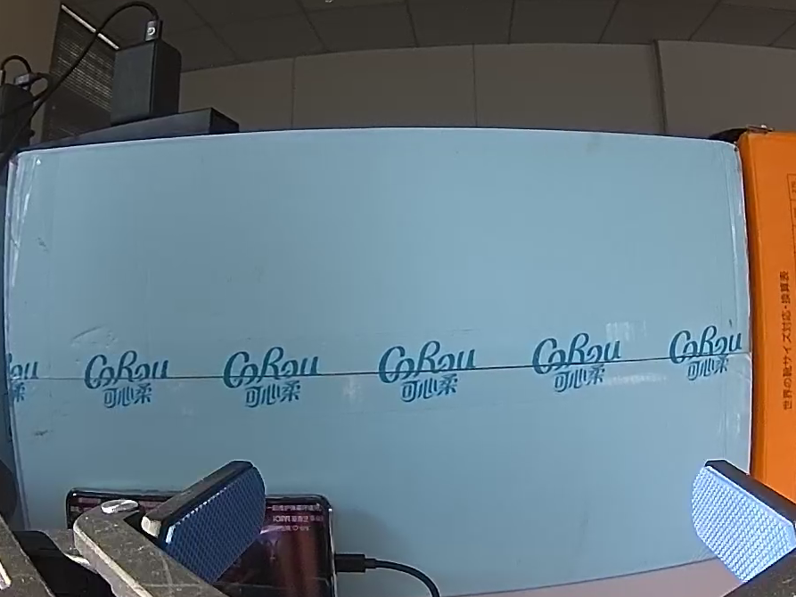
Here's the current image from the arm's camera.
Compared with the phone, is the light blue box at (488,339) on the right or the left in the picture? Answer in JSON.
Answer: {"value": "right"}
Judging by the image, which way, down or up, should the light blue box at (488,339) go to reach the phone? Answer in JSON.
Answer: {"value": "down"}
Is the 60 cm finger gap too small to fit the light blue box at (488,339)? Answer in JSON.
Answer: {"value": false}
